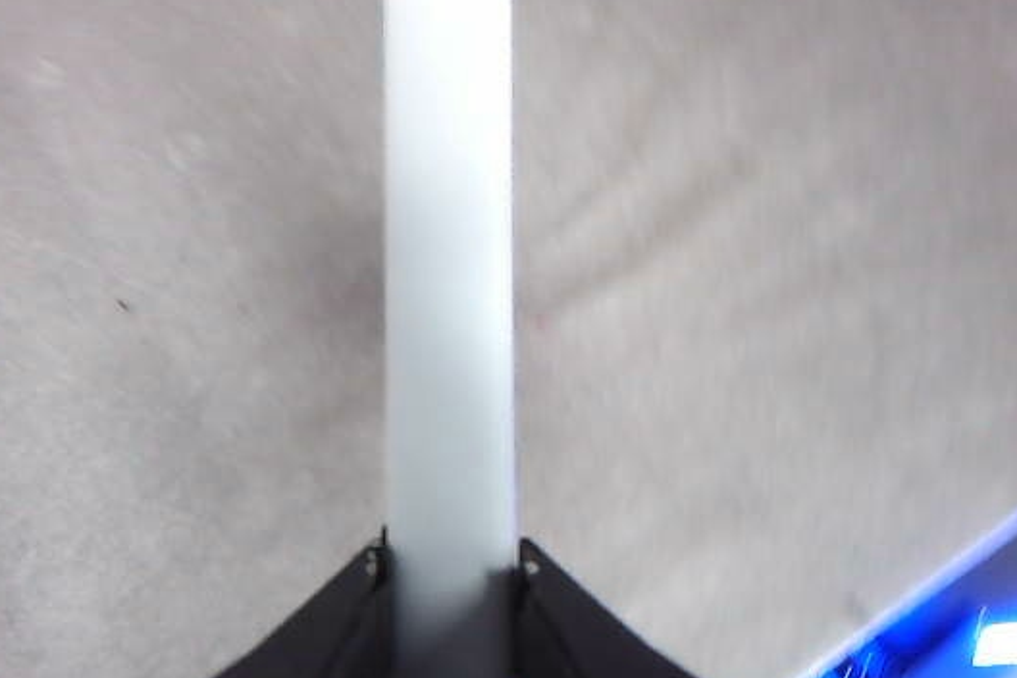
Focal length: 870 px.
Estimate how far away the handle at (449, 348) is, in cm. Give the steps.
Physical size ≈ 1.7 cm
Endpoints: (387, 348), (512, 348)
Apparent size = 512 - 387 = 125 px
Depth = focal length · physical size / apparent size = 870 · 1.7 / 125 = 11.8 cm
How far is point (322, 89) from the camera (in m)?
0.347
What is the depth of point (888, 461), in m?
0.290
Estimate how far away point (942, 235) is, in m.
0.305
